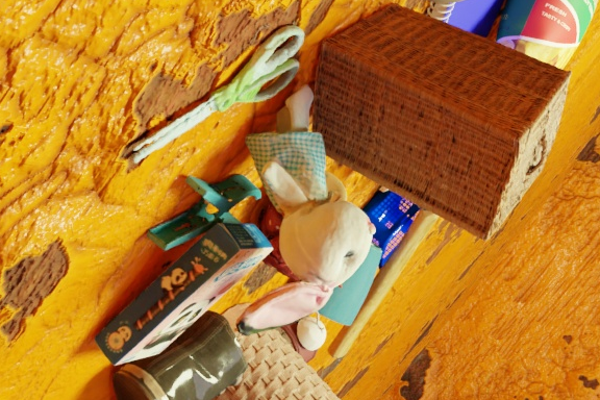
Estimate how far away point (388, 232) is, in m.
1.24
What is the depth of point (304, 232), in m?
0.88
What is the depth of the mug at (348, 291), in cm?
121.1
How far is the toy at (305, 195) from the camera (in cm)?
79.2
